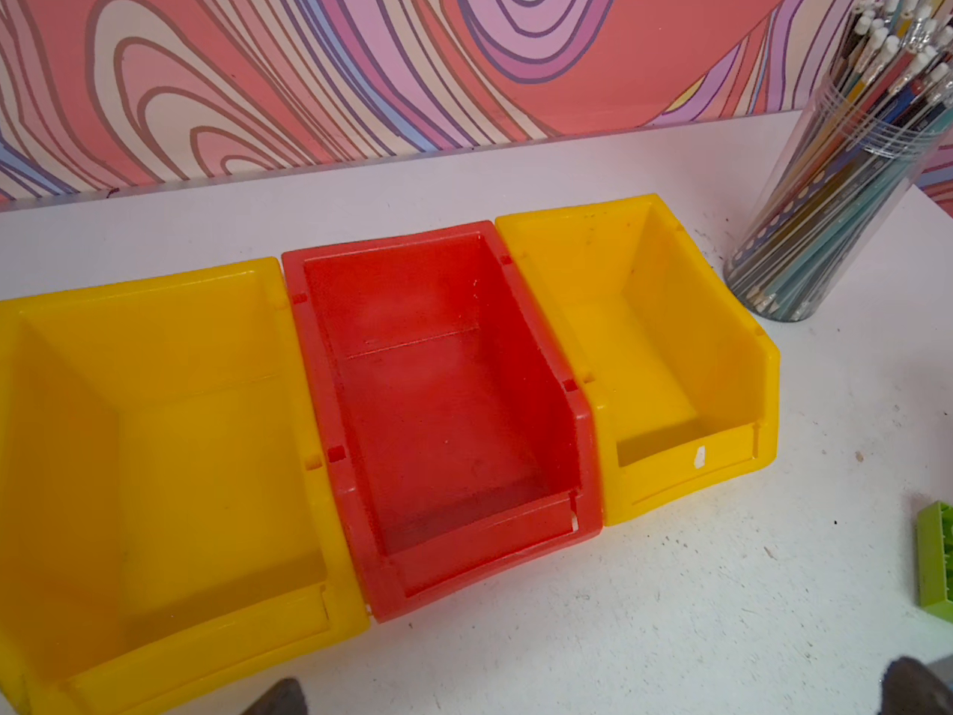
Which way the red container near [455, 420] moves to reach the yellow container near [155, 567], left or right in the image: left.
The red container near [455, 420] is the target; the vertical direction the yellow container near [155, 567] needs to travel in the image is up.
